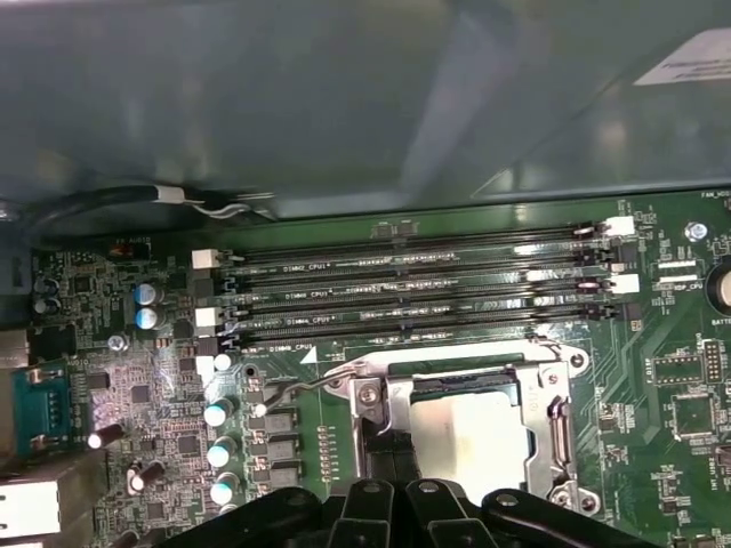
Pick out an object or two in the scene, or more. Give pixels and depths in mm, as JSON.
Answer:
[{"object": "chip", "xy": [466, 443], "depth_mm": 168}]

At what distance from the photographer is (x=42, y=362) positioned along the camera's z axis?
156 mm

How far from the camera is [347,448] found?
0.174 metres

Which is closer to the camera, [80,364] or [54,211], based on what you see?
[54,211]

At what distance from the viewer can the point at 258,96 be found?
0.075 meters

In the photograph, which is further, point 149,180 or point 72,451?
point 72,451

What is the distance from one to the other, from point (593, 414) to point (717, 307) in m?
0.065

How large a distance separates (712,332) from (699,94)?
134mm

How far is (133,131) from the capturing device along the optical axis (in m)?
0.086

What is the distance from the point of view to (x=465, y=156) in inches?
4.56

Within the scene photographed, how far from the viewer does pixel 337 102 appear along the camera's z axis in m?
0.079

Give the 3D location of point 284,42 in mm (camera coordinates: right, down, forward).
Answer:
(-10, -31, 60)

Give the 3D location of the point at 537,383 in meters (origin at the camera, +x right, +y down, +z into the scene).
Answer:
(0.065, 0.039, 0.169)

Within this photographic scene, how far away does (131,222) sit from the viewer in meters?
0.157

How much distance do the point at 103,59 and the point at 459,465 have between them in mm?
163

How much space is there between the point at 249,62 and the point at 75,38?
21mm

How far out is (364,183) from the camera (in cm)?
13.9
